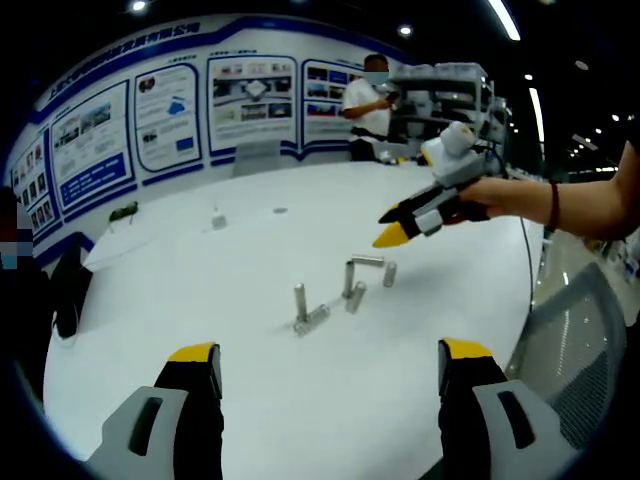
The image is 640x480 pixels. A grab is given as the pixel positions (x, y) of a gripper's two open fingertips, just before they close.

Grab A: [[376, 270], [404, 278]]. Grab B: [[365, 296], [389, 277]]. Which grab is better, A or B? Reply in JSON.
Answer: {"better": "A", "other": "finger_hits_object"}

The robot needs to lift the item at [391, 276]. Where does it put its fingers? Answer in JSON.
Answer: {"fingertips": [[377, 275], [400, 280]]}

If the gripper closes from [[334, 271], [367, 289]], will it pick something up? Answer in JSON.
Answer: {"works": true}

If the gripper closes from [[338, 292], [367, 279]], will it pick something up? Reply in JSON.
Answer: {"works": true}

